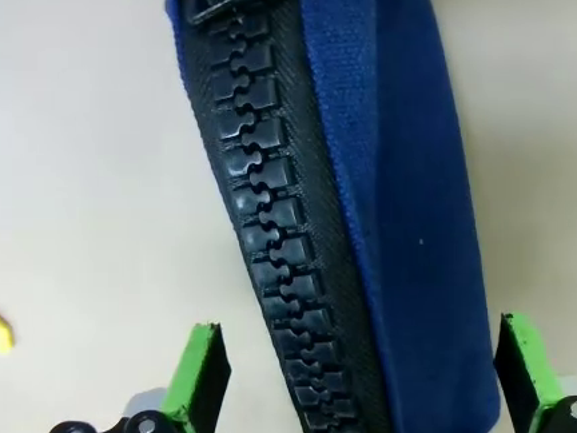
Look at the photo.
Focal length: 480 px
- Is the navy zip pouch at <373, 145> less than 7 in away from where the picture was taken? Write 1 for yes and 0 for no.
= 1
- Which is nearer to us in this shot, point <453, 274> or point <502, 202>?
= point <453, 274>
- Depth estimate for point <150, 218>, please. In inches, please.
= 8.3
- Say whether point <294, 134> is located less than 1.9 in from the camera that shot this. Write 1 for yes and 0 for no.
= 0
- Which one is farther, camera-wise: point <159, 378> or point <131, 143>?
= point <159, 378>
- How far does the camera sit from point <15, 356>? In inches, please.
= 10.5
